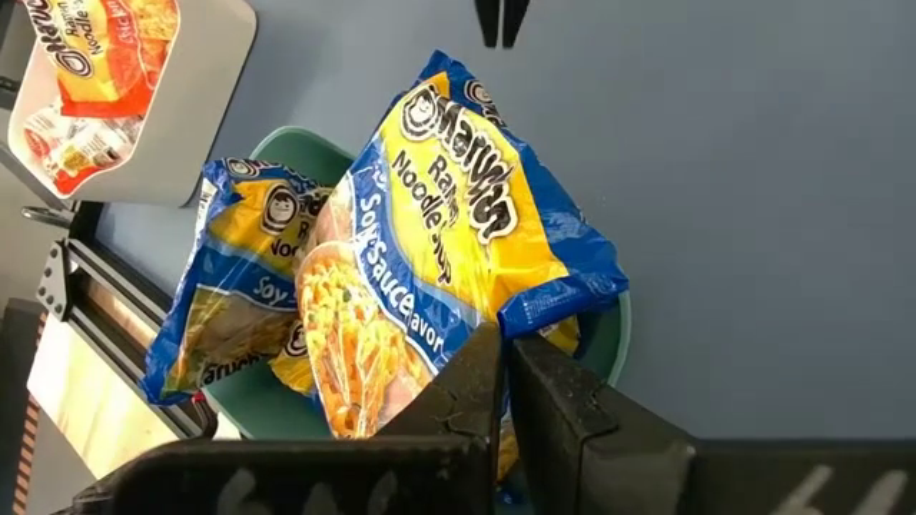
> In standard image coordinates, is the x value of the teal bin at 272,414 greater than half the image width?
no
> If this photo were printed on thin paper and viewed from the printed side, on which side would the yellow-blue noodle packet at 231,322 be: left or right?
left
